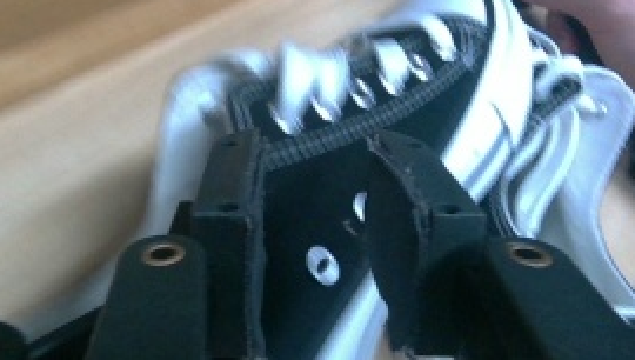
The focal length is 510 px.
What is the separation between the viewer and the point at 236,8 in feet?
0.934

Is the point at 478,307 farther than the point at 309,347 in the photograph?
No

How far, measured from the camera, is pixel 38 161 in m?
0.192

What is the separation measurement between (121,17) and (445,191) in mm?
208

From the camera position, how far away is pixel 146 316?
0.059m

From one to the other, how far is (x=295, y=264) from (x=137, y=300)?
51mm

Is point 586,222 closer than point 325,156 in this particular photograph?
No

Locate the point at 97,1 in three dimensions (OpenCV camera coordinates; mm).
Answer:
(-112, -91, 245)

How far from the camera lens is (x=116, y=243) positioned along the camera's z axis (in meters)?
0.186

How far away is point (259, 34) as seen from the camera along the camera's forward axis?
0.918ft

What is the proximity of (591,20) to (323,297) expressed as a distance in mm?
282

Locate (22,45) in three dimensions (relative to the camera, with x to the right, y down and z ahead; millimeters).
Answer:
(-133, -60, 214)

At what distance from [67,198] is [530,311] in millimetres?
174

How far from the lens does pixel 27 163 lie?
0.190 metres

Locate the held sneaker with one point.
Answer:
[382, 100]

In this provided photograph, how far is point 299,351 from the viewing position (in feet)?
0.331

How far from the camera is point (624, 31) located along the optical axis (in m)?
0.300

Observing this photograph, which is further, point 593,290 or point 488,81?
point 488,81
